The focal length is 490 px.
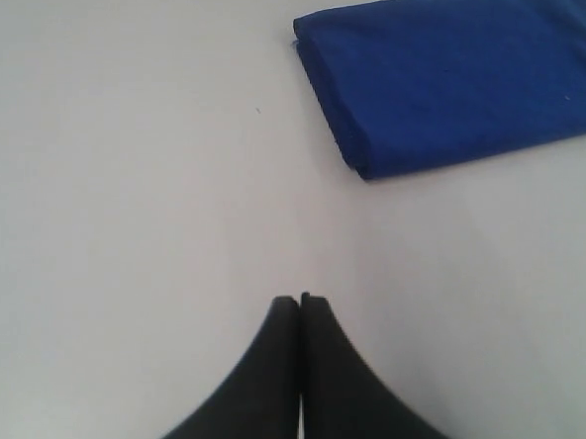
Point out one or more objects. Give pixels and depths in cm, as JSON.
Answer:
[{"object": "blue towel", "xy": [453, 75], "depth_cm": 40.8}]

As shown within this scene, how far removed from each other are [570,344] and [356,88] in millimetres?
239

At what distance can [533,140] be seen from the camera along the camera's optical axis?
0.379 meters

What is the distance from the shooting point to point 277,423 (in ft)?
0.225

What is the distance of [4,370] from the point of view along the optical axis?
0.278 meters

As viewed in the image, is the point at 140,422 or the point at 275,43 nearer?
the point at 140,422

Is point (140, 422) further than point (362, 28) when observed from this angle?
No

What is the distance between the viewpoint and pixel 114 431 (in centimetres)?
26.8

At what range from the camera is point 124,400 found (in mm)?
276

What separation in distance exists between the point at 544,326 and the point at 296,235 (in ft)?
0.560

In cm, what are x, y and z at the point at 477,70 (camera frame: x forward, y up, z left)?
(40.9, 12.5, -15.5)

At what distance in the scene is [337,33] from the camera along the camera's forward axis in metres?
0.428

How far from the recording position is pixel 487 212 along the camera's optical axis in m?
0.360

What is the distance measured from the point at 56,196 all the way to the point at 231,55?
18.6 cm

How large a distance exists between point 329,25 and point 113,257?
0.272 meters

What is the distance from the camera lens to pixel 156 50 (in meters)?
0.415

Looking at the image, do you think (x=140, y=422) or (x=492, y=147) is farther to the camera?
(x=492, y=147)

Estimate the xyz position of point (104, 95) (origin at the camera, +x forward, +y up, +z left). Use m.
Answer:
(0.386, 0.099, 0.150)
